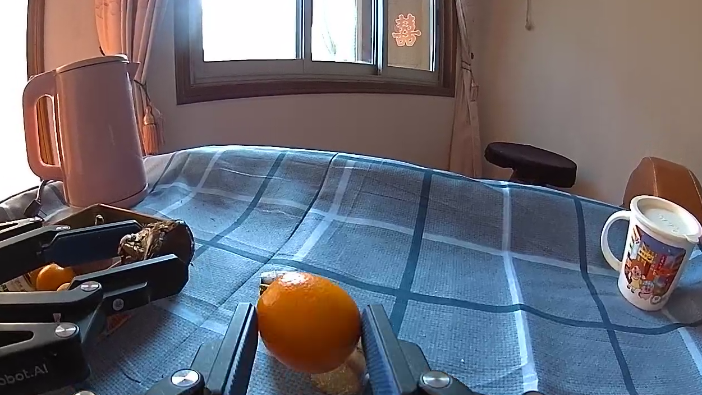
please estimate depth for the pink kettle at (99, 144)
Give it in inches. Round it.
17 in
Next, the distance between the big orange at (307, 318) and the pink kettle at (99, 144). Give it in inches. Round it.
18 in
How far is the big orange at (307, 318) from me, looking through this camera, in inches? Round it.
4 in
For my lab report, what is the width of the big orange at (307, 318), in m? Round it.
0.04 m
